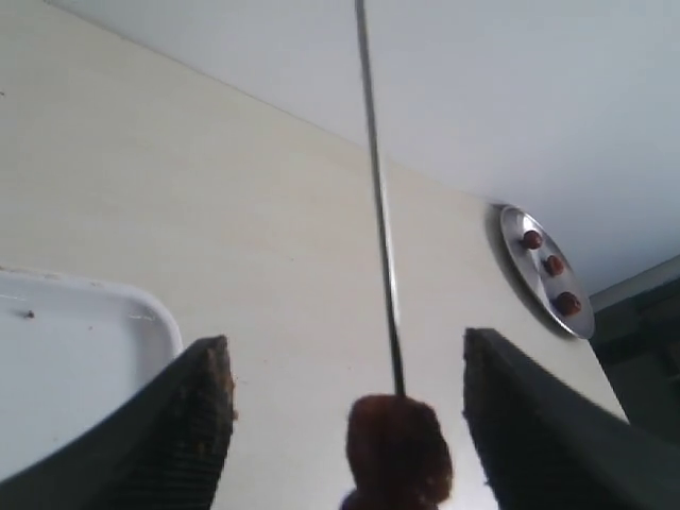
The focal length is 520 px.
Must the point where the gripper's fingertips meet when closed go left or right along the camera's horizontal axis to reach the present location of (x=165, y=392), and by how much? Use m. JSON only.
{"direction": "left", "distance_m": 0.031}

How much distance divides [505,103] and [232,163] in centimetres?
32.5

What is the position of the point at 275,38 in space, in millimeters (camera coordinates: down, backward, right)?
(-157, -427, -50)

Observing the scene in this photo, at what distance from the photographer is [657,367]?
2.154 m

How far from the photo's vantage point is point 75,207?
28.8 cm

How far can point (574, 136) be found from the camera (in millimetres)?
662

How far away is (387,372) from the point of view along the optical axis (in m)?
0.400

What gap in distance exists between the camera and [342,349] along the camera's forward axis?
378mm

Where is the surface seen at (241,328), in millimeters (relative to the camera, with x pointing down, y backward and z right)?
(60, -323, -59)

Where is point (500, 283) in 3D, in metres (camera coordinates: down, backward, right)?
(0.063, -0.639, 0.199)

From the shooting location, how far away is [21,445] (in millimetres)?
211

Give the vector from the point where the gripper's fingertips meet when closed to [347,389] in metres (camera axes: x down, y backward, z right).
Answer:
(0.077, -0.240, 0.005)

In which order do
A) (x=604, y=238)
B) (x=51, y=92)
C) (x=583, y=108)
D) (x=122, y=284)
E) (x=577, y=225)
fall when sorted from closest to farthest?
(x=122, y=284) < (x=51, y=92) < (x=583, y=108) < (x=577, y=225) < (x=604, y=238)

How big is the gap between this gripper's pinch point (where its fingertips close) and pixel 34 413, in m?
0.169

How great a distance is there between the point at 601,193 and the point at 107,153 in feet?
2.465

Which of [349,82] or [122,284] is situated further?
[349,82]

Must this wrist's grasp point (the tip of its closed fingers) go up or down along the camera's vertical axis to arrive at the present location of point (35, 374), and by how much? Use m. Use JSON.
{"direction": "down", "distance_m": 0.030}

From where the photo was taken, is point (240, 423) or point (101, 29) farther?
point (101, 29)

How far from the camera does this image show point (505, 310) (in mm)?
607

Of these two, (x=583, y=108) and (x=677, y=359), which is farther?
(x=677, y=359)

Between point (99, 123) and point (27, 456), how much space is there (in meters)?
0.200

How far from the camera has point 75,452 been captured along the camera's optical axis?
0.244 ft

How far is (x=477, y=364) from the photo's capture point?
0.107 m

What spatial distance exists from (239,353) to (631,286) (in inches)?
49.60

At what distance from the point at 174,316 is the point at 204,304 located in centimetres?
2.2

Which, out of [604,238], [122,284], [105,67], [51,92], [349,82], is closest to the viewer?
[122,284]

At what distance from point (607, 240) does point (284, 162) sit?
798 millimetres
